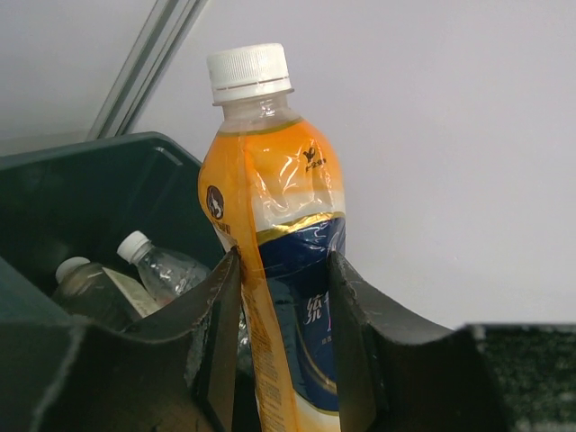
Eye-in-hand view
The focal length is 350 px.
* **camera-to-point <131, 220> distance:** 45.5 centimetres
* **distance between point <131, 220> and point <85, 148>:** 16.2 centimetres
* **sensor-to-point <148, 194> distance:** 44.1 centimetres
* **point <352, 125> camera distance:** 38.9 centimetres
